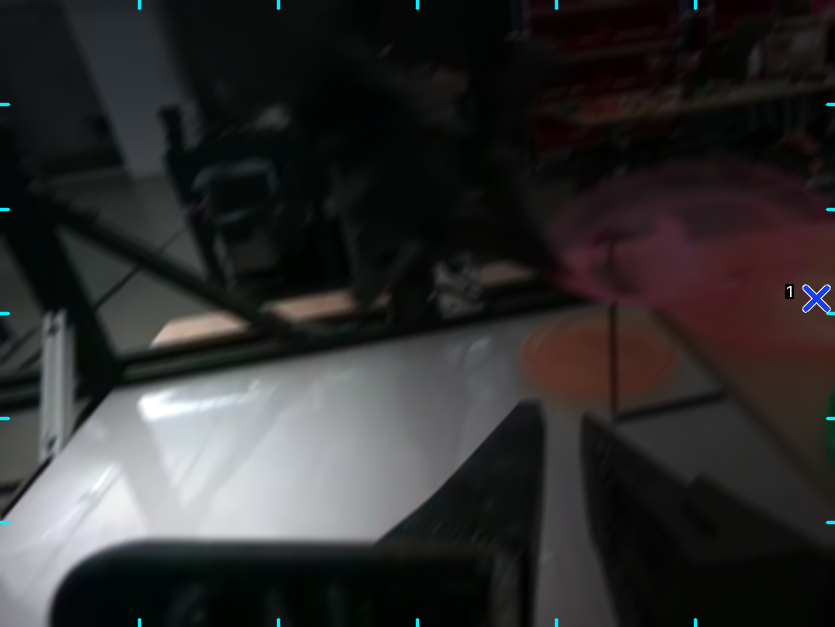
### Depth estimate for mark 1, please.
31 cm

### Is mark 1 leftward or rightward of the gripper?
Right

